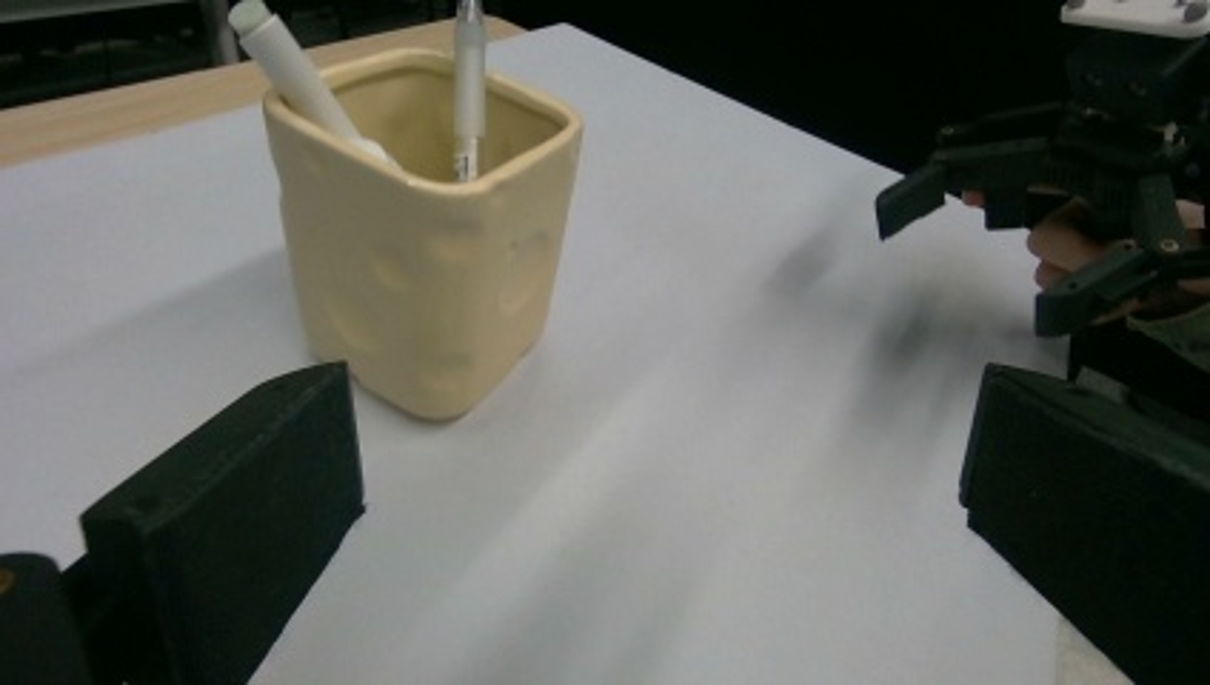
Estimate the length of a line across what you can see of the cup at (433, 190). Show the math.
True size: about 13.6 cm
Endpoints: (410, 50), (471, 407)
Size in the image = sqrt((471 - 410)^2 + (407 - 50)^2) = 362 px
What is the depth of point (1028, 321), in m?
0.402
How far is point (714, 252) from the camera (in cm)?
38.1
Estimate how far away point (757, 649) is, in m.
0.213
